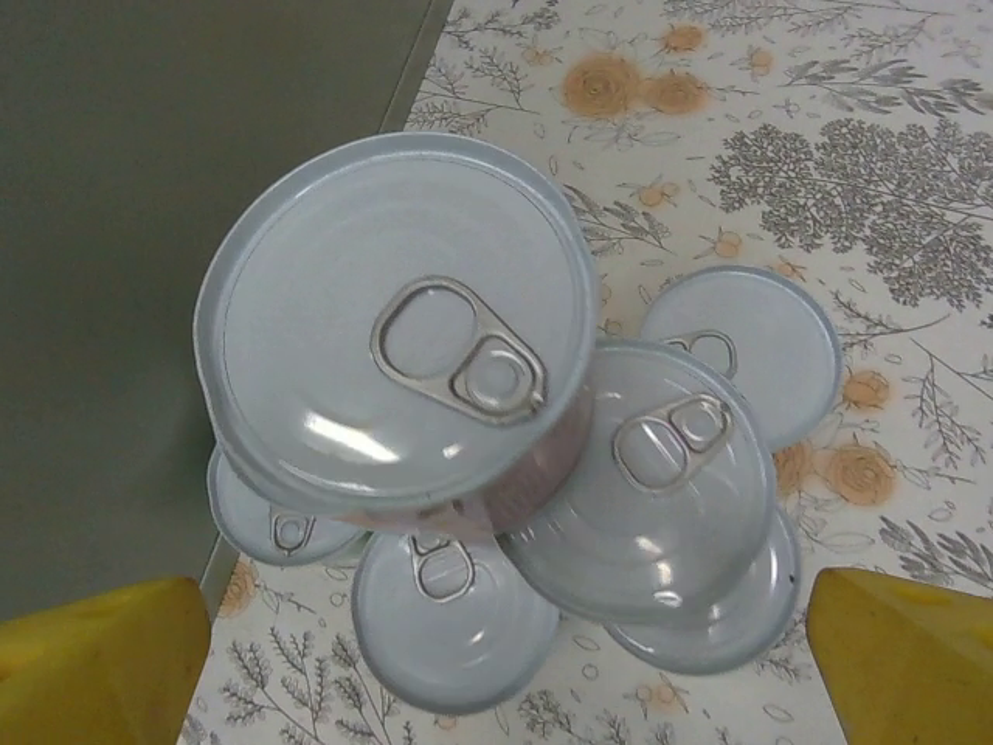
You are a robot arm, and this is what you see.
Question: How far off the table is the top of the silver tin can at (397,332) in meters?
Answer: 0.187 m

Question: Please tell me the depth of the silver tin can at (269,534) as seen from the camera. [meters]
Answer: 0.229 m

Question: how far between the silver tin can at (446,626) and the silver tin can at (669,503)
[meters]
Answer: 0.099 m

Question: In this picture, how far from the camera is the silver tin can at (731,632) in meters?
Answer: 0.197 m

